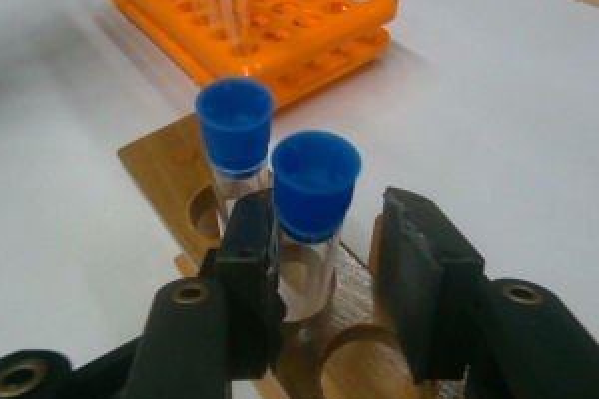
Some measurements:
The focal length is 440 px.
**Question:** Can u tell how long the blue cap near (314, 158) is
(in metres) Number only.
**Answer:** 0.018

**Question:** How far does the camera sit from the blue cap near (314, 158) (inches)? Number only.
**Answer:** 2.7

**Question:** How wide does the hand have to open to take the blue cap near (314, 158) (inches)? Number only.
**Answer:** 0.5

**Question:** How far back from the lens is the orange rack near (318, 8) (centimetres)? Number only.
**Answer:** 26.7

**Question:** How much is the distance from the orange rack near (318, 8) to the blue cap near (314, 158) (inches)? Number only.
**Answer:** 9.0

